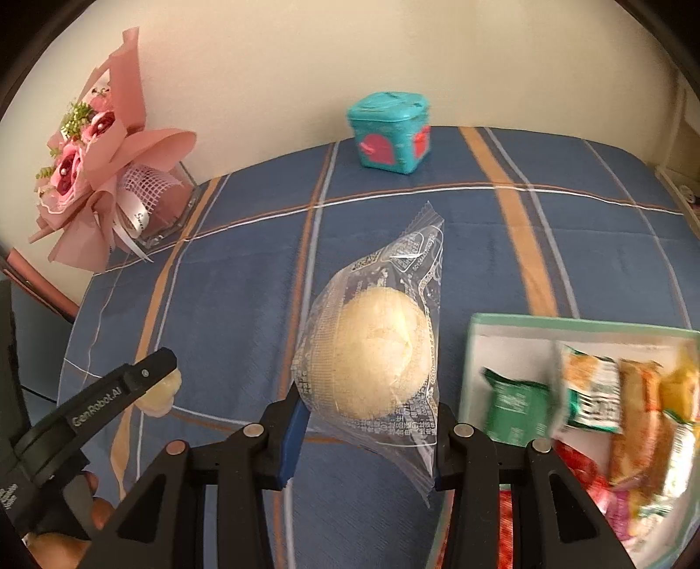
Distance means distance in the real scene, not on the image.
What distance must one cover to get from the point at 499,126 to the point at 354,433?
1.494ft

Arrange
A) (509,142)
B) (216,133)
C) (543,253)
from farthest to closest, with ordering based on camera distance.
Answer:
(216,133) > (509,142) > (543,253)

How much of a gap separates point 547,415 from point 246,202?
0.400m

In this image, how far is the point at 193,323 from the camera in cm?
25.6

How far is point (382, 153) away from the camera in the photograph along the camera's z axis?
0.272m

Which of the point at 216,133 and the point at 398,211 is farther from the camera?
the point at 216,133

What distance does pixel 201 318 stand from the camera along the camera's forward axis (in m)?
0.256

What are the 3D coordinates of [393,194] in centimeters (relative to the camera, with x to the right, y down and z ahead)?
(4.2, -12.1, 26.9)

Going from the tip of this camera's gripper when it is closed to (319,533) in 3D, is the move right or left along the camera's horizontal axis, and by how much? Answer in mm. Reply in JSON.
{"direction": "left", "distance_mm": 27}

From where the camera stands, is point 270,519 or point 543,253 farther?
point 543,253

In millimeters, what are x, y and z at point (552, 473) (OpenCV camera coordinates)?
(59, 49, 52)

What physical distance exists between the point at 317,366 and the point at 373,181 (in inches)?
10.14

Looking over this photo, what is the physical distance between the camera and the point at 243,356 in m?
0.223

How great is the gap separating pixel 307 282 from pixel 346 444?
0.142 metres

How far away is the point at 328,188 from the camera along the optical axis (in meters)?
0.298

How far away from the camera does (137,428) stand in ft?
0.693

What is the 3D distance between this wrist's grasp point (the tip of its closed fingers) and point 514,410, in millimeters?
97

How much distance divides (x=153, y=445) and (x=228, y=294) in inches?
7.53

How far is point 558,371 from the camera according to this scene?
0.437 feet

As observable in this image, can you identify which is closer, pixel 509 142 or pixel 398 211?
pixel 398 211

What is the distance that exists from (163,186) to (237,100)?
178mm

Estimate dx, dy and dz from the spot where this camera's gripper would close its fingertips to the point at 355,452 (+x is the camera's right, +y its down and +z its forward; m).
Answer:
(-0.001, 0.064, 0.039)

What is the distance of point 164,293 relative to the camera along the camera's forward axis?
0.960 ft

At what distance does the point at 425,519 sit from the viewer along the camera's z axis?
0.134 m

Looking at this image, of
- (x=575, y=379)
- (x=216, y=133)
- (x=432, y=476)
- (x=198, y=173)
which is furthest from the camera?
(x=198, y=173)

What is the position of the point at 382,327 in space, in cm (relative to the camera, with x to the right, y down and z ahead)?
(1.0, 0.7, 9.5)

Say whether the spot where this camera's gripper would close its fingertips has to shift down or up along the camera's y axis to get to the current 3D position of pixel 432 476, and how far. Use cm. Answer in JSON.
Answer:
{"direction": "down", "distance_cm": 1.9}
